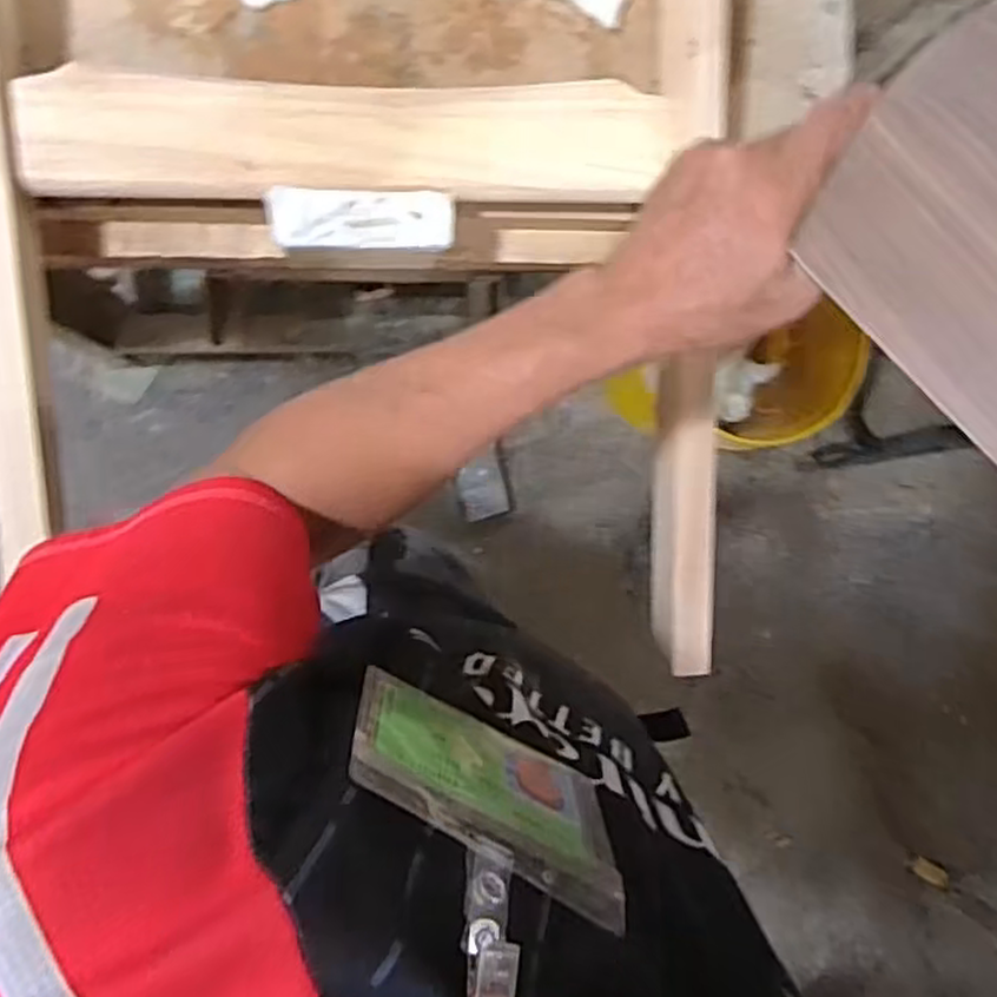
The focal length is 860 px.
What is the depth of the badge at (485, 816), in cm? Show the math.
Edge pixels: (357, 719), (621, 875)
Actual size ≈ 10.7 cm
Size in the image = √((621 - 357)² + (875 - 719)²) = 307 px
Distance = focal length × actual size / size in the image = 860 × 10.7 / 307 = 30.0 cm
